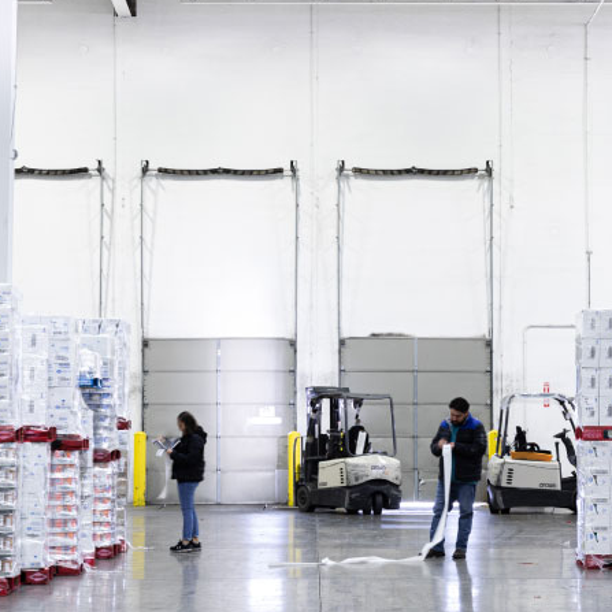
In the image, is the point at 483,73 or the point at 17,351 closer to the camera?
the point at 17,351

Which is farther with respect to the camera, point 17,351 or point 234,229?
point 234,229

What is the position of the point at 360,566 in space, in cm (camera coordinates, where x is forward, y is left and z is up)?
(1124, -52, -246)

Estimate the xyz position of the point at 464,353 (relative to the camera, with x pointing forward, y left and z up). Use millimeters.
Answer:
(20116, -2675, -807)

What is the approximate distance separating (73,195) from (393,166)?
216 inches

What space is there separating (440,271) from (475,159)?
2053 millimetres

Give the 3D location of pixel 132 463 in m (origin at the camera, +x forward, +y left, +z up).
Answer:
(19.60, 2.83, -2.57)

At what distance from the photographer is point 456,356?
65.9ft

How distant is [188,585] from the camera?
32.6 ft

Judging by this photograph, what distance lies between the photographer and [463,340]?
794 inches

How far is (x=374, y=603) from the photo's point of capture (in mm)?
8872

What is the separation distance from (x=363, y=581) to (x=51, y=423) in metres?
3.12

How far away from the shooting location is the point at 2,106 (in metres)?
11.5

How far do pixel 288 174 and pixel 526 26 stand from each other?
4928 mm

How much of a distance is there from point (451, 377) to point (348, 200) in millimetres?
3485

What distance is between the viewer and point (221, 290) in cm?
2047

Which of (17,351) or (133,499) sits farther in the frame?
(133,499)

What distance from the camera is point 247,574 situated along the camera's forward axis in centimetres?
1066

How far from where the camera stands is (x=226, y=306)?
20419 mm

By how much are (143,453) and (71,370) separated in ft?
29.5

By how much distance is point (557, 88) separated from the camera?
823 inches
